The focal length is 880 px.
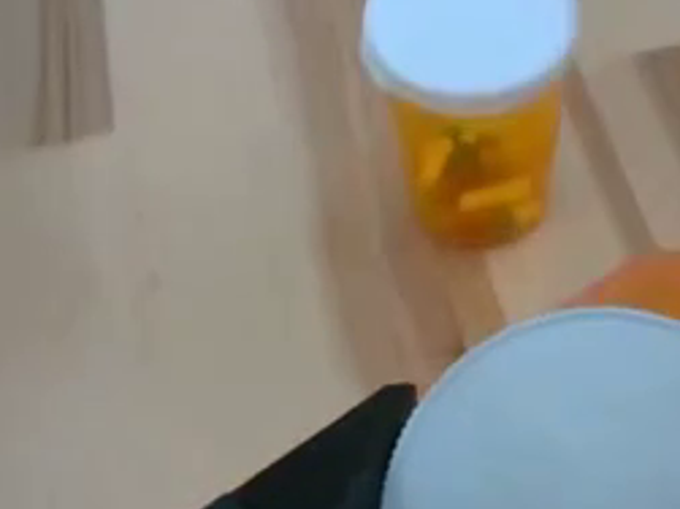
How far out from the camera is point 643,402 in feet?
0.282

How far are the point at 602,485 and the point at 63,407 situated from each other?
6.91 inches

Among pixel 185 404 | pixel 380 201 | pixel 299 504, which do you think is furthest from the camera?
pixel 380 201

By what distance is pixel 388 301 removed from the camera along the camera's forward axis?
231mm

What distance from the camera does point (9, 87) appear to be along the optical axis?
0.293 metres

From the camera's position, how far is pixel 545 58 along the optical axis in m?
0.183

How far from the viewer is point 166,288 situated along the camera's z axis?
24.5 centimetres

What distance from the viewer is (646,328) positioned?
89 mm

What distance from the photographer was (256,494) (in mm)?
79

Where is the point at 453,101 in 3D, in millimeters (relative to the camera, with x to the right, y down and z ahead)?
(24, -32, 185)

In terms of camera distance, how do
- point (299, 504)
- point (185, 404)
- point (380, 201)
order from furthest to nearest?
point (380, 201) > point (185, 404) > point (299, 504)

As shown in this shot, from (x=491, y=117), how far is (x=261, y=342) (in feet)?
0.279

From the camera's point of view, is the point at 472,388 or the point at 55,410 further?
the point at 55,410

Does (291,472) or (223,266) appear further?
(223,266)

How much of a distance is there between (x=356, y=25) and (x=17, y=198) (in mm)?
112

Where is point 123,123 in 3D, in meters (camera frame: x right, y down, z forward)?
(-0.062, -0.039, 0.279)

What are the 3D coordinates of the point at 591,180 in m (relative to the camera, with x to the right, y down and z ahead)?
(0.071, -0.021, 0.241)

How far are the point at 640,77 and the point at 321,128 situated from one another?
0.098m

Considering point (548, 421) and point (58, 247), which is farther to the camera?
point (58, 247)

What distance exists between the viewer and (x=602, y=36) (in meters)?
0.269

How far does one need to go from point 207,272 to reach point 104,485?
59 millimetres

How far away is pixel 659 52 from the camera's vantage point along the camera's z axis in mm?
262

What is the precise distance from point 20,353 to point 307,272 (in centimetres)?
7.4
